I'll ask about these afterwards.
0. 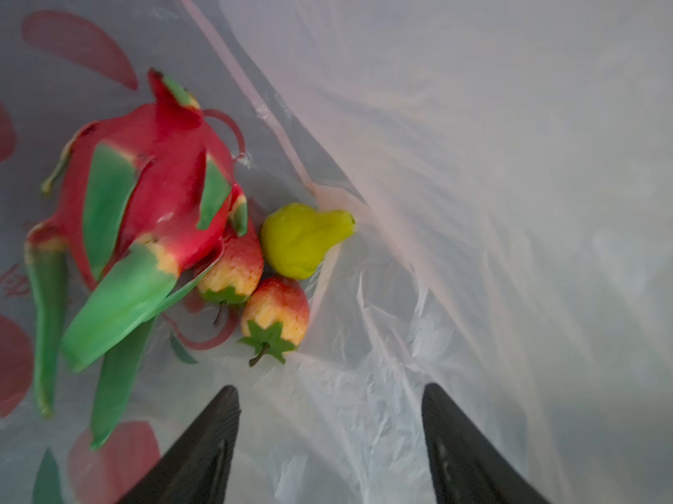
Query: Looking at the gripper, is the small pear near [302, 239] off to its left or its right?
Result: left
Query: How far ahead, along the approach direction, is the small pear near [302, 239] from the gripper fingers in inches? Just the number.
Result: 6.0
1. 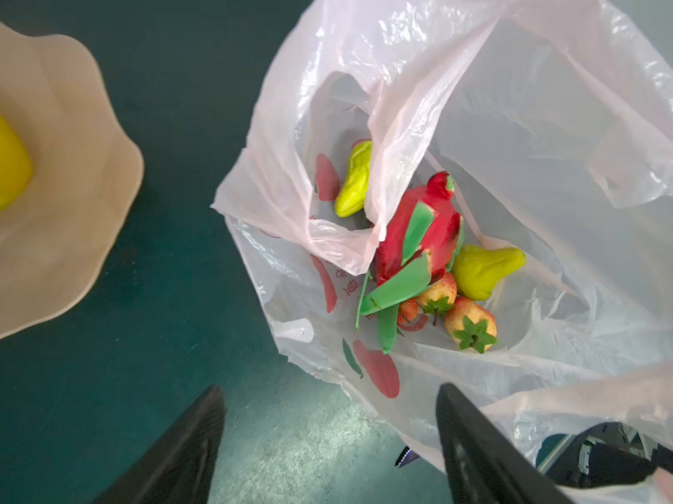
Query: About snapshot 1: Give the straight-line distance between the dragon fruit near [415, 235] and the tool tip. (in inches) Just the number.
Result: 8.4
